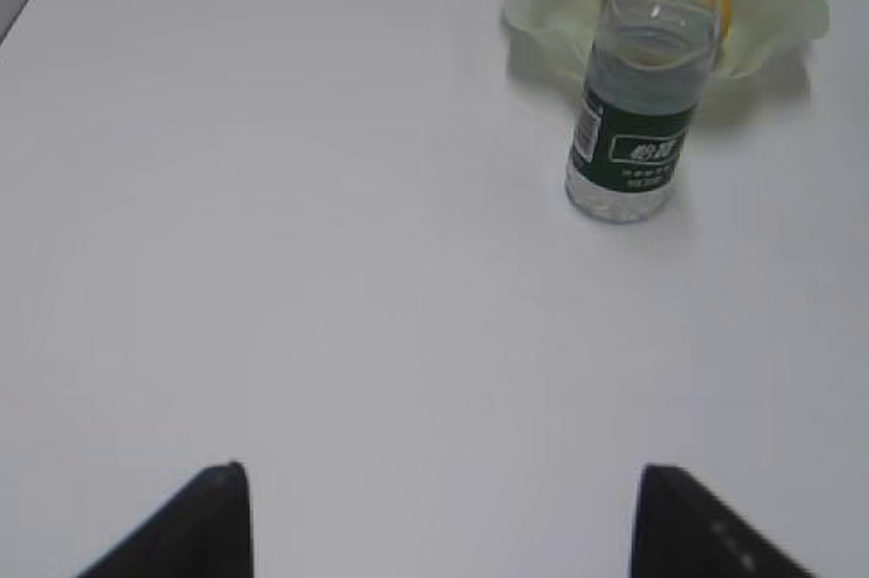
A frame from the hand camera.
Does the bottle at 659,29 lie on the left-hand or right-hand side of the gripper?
Right.

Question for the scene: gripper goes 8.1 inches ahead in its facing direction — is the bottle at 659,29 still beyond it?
Yes.

